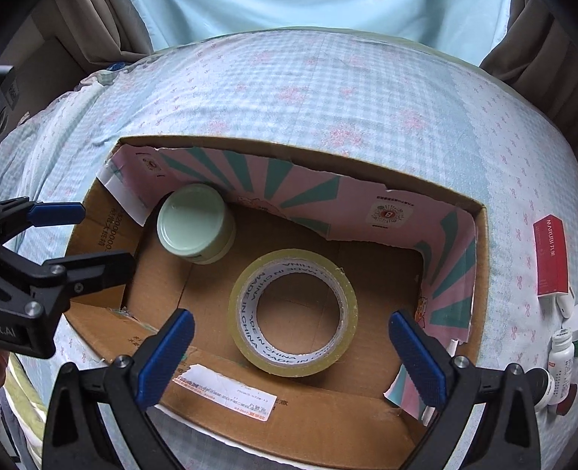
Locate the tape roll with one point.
(293, 313)

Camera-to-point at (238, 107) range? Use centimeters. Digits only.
28.7

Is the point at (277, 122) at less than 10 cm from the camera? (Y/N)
N

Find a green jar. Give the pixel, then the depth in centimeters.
(195, 228), 18.5 cm

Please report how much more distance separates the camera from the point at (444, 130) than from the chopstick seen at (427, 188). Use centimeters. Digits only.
No chopstick visible

